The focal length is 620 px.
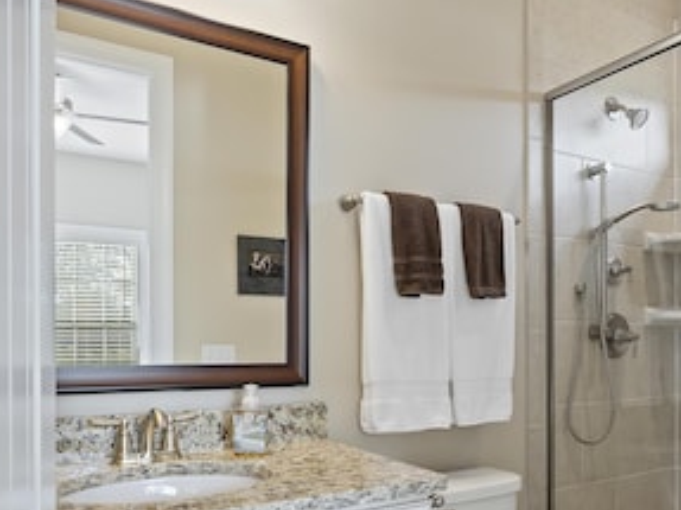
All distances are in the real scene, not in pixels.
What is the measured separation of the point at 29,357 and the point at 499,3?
203 centimetres

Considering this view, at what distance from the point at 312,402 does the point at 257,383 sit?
0.16 metres

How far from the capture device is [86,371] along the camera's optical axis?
4.54ft

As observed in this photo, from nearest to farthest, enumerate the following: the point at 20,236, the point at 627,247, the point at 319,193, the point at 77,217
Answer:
the point at 20,236 < the point at 77,217 < the point at 319,193 < the point at 627,247

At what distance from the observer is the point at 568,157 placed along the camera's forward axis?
2.17m

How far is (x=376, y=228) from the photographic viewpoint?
170 centimetres

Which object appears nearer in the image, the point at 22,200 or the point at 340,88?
the point at 22,200

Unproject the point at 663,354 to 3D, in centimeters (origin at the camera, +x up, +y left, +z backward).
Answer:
(-34, -111, -202)

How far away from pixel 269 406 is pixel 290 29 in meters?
1.01

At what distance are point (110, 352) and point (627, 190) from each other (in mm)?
1752

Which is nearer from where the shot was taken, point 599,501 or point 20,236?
point 20,236

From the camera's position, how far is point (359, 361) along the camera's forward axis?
1.72 m

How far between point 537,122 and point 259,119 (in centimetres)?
103

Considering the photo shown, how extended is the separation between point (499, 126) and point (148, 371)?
4.50 feet

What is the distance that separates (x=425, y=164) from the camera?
193cm

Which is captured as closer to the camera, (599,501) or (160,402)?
(160,402)

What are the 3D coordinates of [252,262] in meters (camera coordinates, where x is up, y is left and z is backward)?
(-0.03, 0.22, -1.62)

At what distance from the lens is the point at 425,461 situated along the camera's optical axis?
5.85ft

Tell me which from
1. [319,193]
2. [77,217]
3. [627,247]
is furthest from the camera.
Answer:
[627,247]

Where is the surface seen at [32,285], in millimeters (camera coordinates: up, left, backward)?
(-31, 265, -555)

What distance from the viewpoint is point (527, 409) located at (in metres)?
2.03

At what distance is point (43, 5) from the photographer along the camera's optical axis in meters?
0.67

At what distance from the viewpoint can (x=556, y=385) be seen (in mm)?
2078
